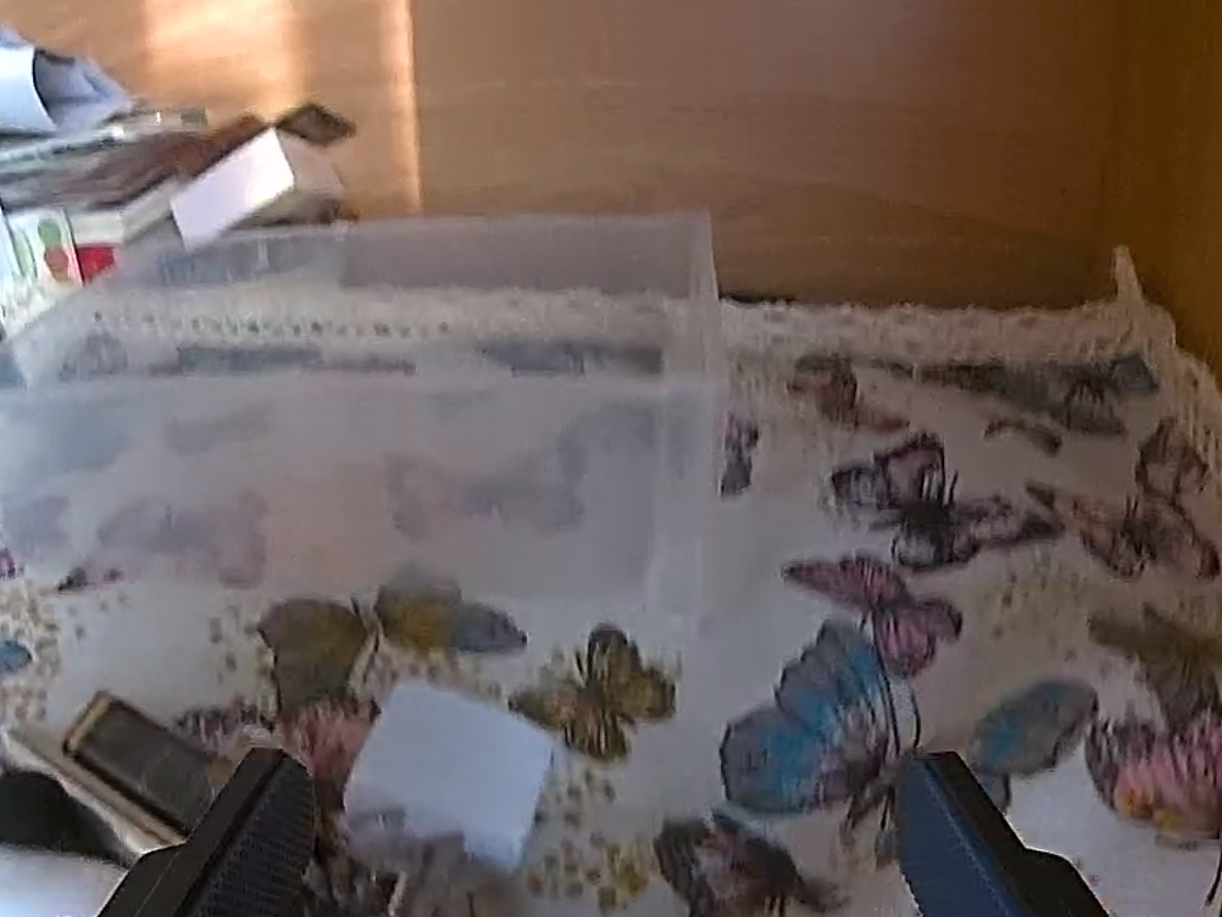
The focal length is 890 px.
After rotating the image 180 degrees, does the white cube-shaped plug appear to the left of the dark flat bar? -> yes
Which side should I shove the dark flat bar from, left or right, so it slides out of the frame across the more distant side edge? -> left
